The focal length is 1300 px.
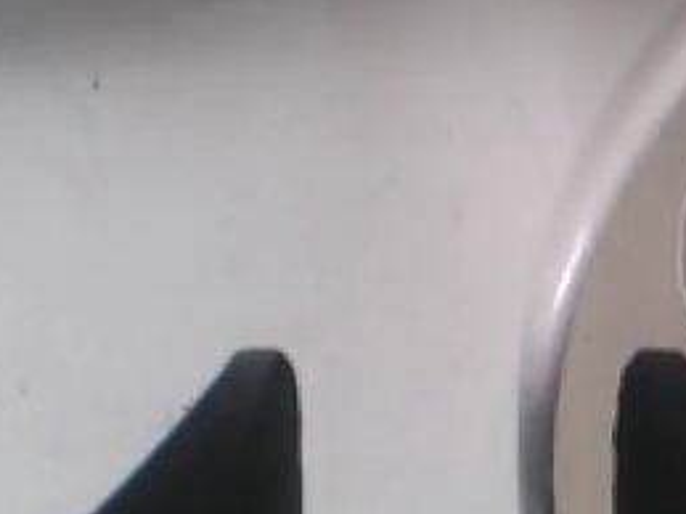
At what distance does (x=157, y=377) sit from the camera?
175 mm

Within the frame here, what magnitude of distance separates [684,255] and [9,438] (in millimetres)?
91

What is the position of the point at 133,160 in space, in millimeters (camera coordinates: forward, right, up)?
(165, -26, 12)

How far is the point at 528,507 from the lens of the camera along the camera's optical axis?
7.40 inches

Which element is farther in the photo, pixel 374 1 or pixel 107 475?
pixel 374 1

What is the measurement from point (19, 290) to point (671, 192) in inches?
3.35

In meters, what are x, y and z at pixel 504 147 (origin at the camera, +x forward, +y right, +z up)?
(0.170, 0.021, 0.014)

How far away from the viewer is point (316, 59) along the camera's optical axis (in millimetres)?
163

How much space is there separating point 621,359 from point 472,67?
0.154ft

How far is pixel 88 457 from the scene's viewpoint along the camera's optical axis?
17.7 cm

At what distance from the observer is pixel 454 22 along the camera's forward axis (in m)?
0.164

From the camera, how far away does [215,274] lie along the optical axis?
17.1 cm

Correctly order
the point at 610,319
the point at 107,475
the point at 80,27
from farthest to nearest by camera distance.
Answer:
the point at 610,319
the point at 80,27
the point at 107,475

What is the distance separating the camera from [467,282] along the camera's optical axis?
0.577 ft

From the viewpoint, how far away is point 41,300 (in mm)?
170

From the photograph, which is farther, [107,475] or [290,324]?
[290,324]

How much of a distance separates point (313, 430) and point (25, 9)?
0.067m

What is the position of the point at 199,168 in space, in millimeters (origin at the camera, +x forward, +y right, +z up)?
(166, -18, 11)

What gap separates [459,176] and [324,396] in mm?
35

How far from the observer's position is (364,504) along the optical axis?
18.5cm

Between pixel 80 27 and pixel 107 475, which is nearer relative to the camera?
pixel 107 475

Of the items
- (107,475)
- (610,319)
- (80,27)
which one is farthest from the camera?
(610,319)

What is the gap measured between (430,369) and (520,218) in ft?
0.079
